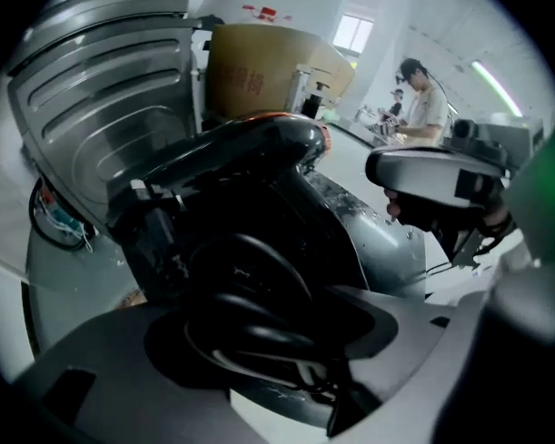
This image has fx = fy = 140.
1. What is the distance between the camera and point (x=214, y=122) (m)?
Approx. 0.658 m.
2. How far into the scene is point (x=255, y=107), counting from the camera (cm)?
Approx. 44.3 cm.
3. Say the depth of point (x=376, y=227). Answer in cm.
Approx. 18.1 cm.
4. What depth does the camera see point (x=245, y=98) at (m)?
Approx. 0.440 m.
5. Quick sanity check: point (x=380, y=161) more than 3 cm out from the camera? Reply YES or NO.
YES.
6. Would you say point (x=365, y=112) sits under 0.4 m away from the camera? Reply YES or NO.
NO.
